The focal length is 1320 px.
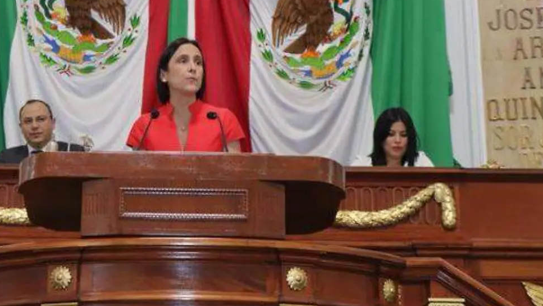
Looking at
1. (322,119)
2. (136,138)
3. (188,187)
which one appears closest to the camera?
(188,187)

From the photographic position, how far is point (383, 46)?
887 cm

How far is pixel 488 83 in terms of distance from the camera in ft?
29.5

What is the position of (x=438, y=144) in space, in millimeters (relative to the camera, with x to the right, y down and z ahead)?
(1071, -54, 8584)

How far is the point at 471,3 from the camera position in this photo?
9073 mm

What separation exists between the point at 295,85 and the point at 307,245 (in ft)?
15.8

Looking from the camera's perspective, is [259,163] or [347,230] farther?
[347,230]

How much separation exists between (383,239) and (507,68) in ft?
9.72

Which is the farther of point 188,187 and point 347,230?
point 347,230

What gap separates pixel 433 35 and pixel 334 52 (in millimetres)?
671

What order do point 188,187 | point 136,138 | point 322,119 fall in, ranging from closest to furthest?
point 188,187 → point 136,138 → point 322,119

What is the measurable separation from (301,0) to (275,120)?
2.91 feet

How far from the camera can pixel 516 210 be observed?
652 centimetres

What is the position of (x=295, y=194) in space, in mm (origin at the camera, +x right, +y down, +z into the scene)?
(79, 138, 4465)

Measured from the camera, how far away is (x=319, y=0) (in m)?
9.06

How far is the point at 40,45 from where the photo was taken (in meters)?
8.83

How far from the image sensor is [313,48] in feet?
29.6

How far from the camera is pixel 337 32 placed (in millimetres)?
8975

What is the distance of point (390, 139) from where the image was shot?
722cm

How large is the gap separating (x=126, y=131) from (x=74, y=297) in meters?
4.74

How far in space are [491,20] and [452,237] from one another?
3.02 meters

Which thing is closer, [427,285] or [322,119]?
[427,285]

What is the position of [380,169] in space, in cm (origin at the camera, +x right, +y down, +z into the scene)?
(53, 8, 646)
